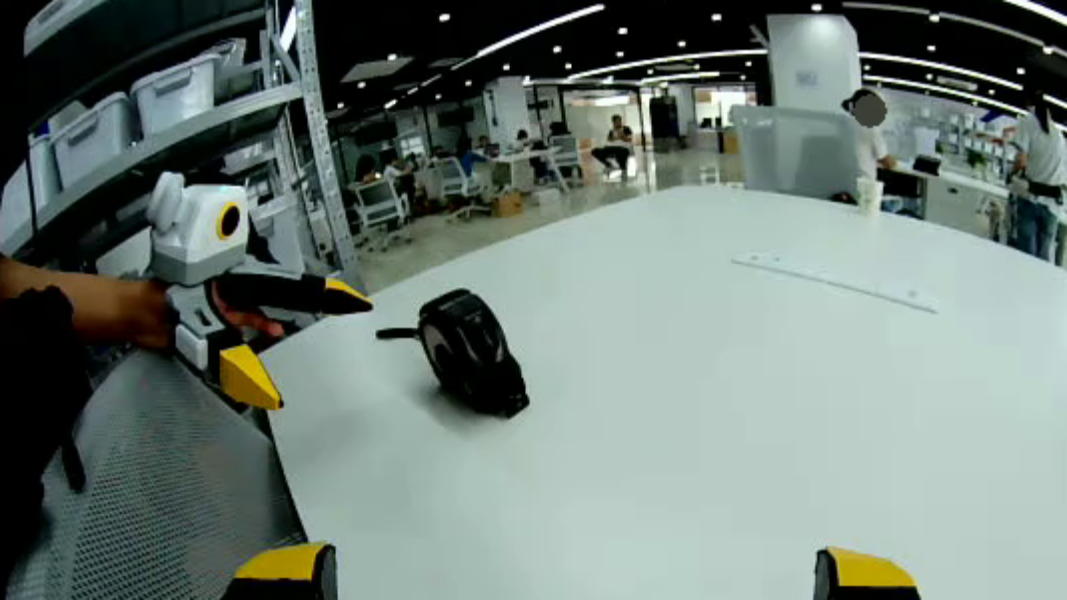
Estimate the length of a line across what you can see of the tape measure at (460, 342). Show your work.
True size: about 11.1 cm
Edge pixels: (420, 310), (528, 396)
Size in the image = sqrt((528 - 420)^2 + (396 - 310)^2) = 138 px
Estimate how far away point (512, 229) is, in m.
3.99
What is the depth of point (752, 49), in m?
4.26
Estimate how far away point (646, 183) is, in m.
4.62
